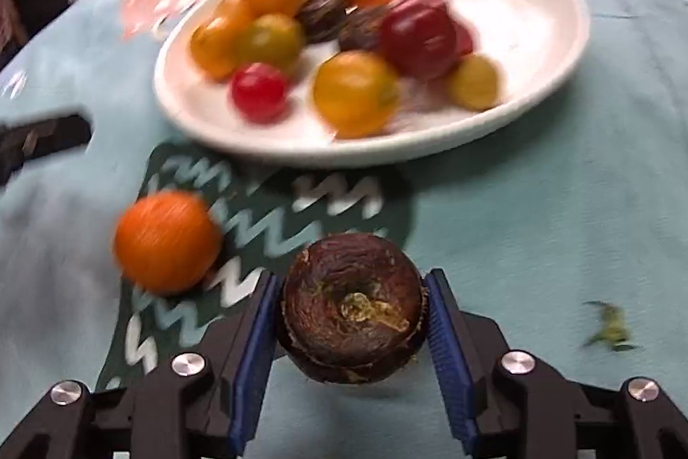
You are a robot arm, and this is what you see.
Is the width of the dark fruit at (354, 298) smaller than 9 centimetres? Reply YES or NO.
YES
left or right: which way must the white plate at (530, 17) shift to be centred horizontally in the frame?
Left
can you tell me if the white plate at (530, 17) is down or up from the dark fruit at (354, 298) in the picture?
Up
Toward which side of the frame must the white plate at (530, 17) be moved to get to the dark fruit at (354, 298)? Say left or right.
Left
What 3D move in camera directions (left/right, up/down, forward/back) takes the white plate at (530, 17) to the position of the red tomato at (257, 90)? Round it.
16 centimetres left, 6 centimetres down, 4 centimetres back
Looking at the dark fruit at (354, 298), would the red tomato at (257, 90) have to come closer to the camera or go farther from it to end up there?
Closer
